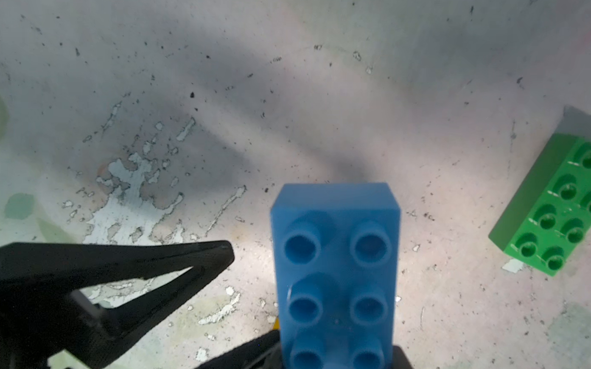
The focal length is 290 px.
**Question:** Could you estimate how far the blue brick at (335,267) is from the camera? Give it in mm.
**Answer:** 77 millimetres

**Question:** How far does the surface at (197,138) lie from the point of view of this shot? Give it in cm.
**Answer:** 17.9 centimetres

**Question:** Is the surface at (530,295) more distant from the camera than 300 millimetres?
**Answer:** no

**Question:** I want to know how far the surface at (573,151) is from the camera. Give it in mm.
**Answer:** 124 millimetres

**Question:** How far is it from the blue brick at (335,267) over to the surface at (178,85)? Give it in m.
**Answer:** 0.143 metres

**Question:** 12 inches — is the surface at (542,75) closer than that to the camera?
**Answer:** yes

